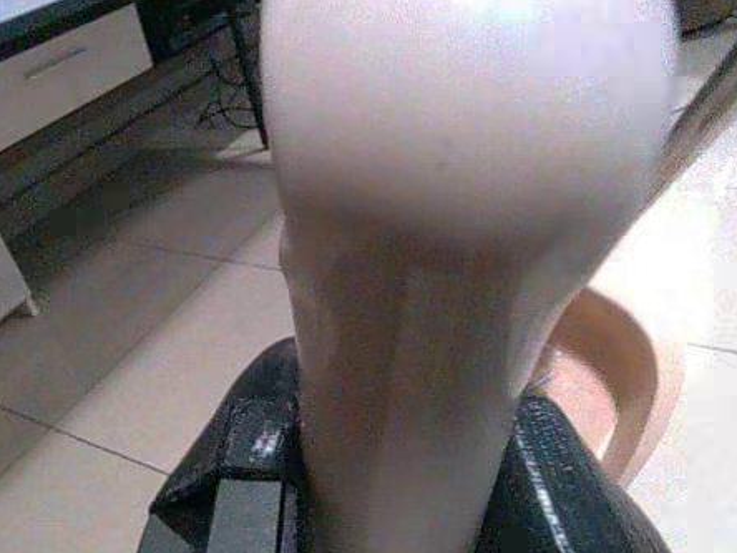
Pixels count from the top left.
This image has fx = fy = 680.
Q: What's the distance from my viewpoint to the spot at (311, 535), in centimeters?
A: About 6.9 cm.
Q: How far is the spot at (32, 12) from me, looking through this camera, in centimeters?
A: It's roughly 58.9 cm from the lens.
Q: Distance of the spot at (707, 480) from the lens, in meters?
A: Somewhere near 0.876 m.
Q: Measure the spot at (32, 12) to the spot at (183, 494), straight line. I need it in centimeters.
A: Around 64.9 cm, point to point.
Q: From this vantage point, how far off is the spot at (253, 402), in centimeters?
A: Depth: 7.1 cm.
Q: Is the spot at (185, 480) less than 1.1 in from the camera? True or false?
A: false
